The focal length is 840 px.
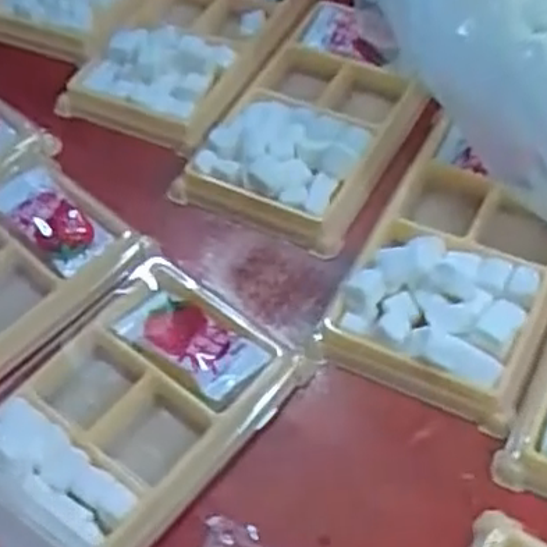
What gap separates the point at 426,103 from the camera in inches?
14.91

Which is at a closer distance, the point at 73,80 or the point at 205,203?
the point at 205,203

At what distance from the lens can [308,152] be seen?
0.358 m

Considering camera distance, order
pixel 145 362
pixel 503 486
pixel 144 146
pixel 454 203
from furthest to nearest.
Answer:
pixel 144 146 > pixel 454 203 > pixel 145 362 > pixel 503 486

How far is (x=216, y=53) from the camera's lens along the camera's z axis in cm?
40.0

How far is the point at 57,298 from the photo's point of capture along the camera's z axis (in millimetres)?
333

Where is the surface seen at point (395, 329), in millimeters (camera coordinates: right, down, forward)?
(44, 20, 303)

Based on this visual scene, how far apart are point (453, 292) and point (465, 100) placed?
96 millimetres

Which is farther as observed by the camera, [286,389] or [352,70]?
[352,70]

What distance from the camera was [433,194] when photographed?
34.9 cm

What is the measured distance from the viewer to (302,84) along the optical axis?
1.320ft

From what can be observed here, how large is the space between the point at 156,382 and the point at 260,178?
0.097 m

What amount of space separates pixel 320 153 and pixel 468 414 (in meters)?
0.129

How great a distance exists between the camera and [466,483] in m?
0.282

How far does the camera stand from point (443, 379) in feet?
0.957

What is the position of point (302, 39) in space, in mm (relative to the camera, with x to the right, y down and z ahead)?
(14, -114, 408)

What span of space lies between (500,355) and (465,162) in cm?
9.9

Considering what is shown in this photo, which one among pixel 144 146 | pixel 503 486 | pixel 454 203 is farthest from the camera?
pixel 144 146

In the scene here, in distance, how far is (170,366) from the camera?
306mm

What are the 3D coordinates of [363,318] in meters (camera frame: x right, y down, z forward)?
(0.034, 0.017, 0.312)

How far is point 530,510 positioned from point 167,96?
238 millimetres

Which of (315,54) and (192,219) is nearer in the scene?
(192,219)

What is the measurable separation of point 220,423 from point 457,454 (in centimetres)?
8.2
